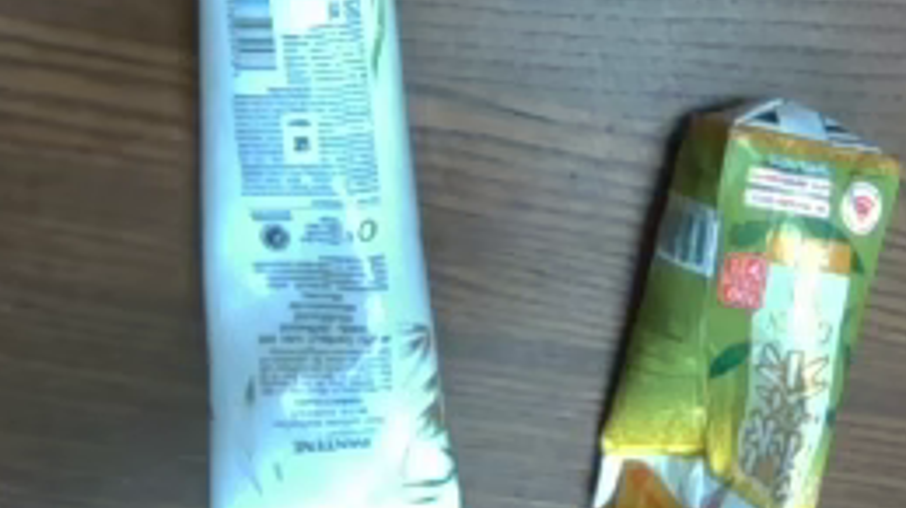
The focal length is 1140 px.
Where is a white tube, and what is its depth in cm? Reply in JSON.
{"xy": [334, 457], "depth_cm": 32.4}
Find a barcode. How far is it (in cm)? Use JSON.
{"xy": [690, 222], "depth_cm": 32.5}
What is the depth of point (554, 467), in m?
0.36
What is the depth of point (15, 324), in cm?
32.8
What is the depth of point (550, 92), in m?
0.34
